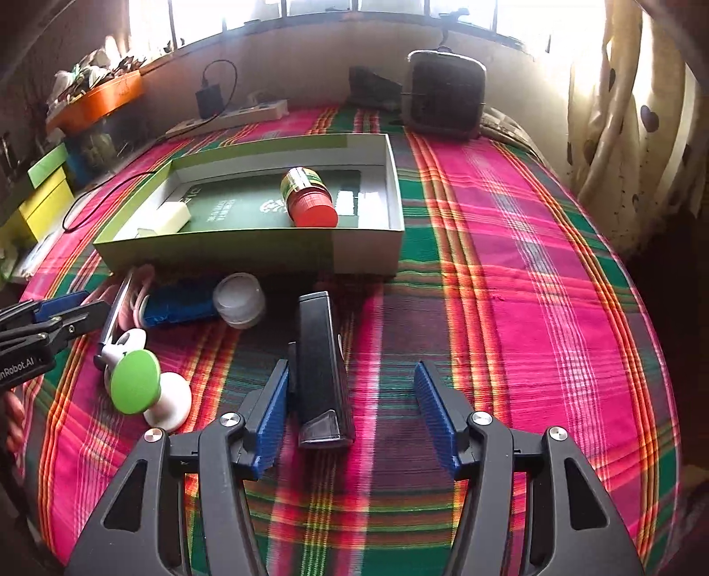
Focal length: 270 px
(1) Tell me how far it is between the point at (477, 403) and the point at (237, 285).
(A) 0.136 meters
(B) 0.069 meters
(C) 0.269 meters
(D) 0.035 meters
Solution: A
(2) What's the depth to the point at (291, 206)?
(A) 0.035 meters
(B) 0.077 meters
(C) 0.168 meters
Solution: C
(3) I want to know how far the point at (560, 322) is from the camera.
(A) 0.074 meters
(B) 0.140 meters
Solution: B
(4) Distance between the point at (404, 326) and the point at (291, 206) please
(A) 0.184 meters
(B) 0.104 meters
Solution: B
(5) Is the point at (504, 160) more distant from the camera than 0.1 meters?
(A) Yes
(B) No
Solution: A
